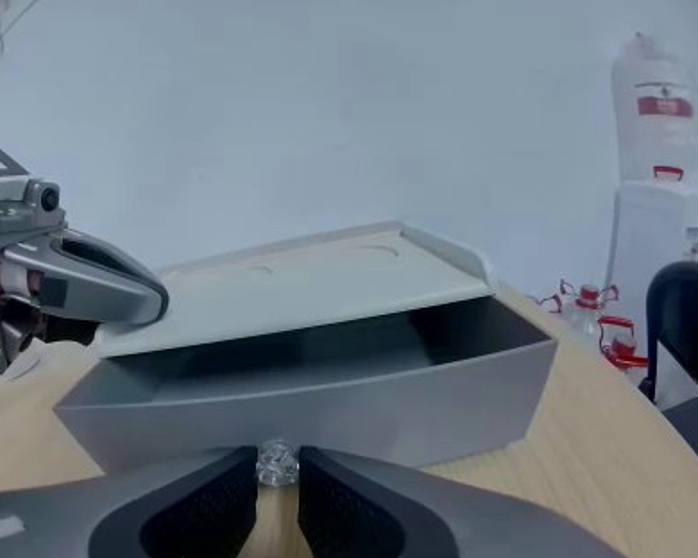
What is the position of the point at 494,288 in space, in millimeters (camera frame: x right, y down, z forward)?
(77, 4, 141)

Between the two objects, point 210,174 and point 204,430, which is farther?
point 210,174

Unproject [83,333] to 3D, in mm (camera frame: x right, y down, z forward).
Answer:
(-202, 36, 141)

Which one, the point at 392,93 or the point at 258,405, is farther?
the point at 392,93

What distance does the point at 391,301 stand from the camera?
13.7 cm

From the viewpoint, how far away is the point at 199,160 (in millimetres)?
718

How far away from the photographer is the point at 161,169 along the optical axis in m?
0.710

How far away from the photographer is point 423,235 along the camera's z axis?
0.719ft

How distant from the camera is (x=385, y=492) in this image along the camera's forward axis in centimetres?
6.2

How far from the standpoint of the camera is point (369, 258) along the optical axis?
0.207m

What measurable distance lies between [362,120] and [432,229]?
37.2 cm

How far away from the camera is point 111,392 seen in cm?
11.7

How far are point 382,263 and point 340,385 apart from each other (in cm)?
10.7

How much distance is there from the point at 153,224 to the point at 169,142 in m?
0.279

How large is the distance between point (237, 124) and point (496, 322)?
32.67 inches

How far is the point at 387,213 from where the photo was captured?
0.820 m

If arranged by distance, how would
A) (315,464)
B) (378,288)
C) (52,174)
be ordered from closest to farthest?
(315,464) < (378,288) < (52,174)
